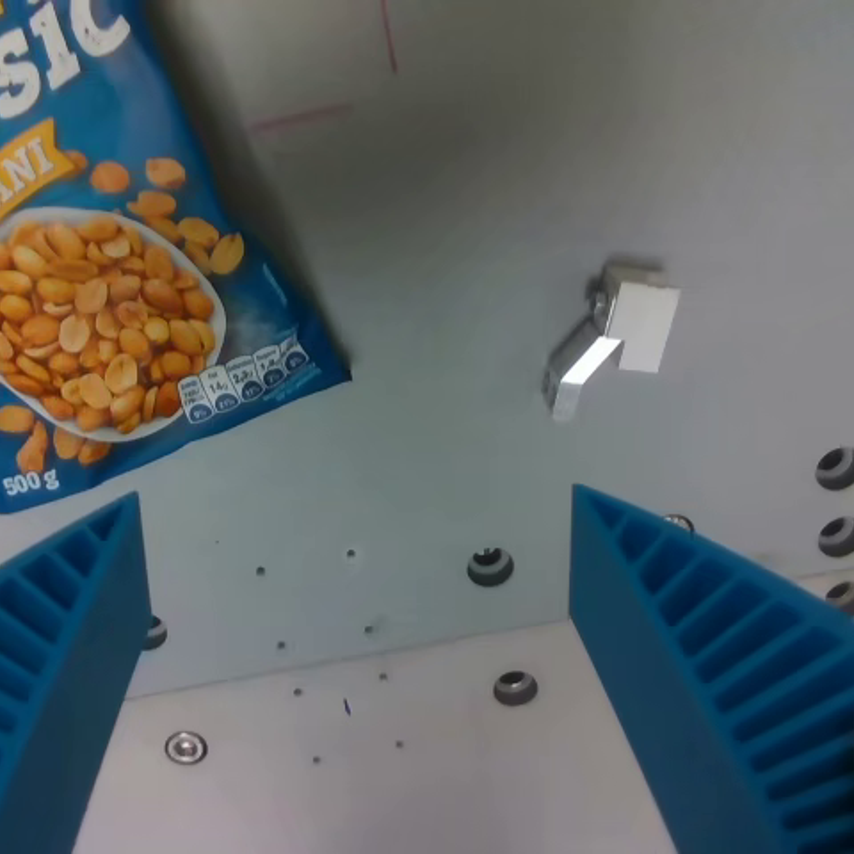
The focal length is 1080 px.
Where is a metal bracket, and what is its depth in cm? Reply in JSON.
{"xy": [628, 324], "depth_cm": 36.0}
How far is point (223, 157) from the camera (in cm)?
34.6
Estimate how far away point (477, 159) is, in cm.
35.0
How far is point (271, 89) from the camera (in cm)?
33.8
